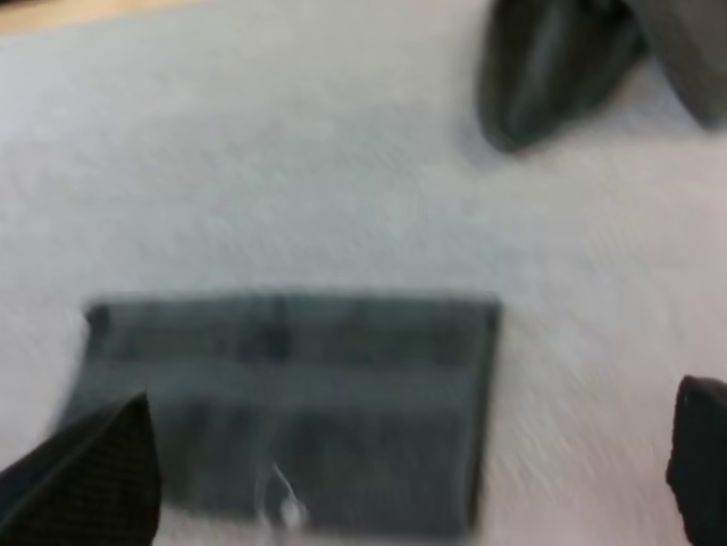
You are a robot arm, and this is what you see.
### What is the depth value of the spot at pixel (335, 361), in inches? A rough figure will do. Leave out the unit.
16

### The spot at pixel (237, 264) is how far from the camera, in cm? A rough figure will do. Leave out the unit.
46

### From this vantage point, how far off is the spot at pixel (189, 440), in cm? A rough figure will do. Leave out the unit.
42

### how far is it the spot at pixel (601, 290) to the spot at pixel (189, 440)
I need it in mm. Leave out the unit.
252

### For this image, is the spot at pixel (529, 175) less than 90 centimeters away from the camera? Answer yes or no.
yes

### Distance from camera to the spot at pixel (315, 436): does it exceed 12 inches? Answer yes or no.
yes

